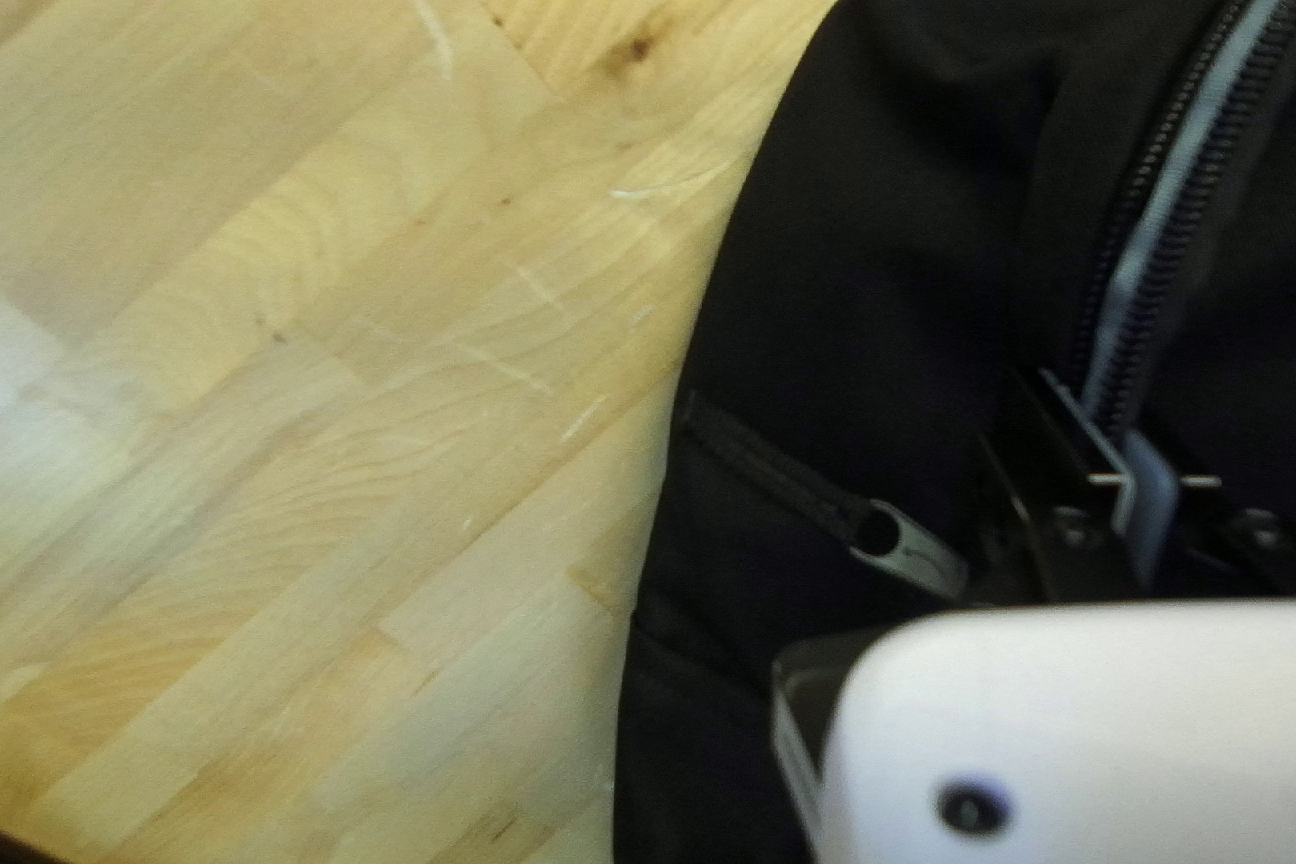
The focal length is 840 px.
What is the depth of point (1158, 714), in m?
0.070
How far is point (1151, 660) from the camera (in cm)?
7.5
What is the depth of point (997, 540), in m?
0.136
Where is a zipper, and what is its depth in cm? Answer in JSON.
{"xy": [1158, 211], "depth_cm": 13.6}
